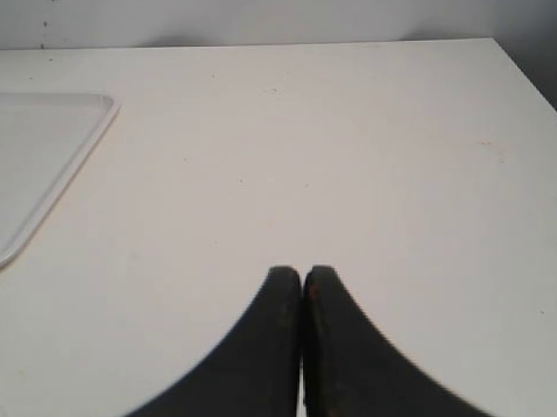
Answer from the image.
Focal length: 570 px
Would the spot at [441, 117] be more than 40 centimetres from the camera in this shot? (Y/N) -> Y
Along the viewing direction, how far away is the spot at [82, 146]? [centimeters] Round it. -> Approx. 52 centimetres
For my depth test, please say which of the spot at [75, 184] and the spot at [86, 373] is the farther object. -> The spot at [75, 184]
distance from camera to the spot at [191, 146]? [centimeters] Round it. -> Approx. 52 centimetres
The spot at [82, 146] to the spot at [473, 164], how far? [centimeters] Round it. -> Approx. 34 centimetres
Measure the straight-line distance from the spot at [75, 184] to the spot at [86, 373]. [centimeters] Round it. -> Approx. 19 centimetres
